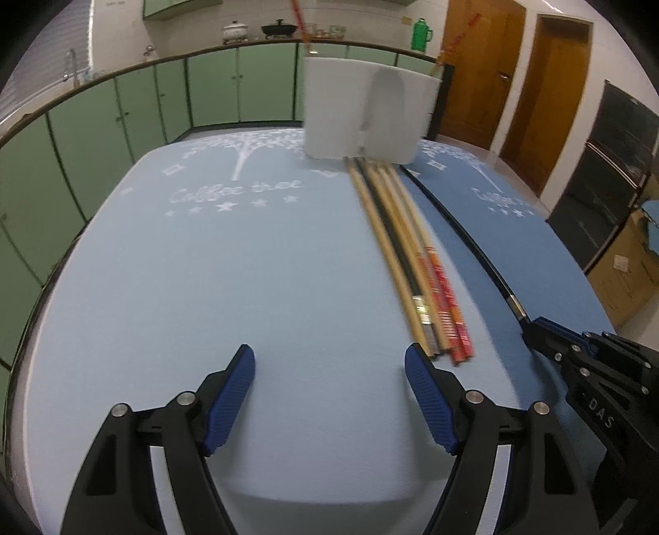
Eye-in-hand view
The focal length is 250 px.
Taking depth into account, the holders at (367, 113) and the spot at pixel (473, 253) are 0.185 metres apart.
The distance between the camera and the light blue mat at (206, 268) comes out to 0.156 metres.
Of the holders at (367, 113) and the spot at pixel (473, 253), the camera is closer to the spot at pixel (473, 253).
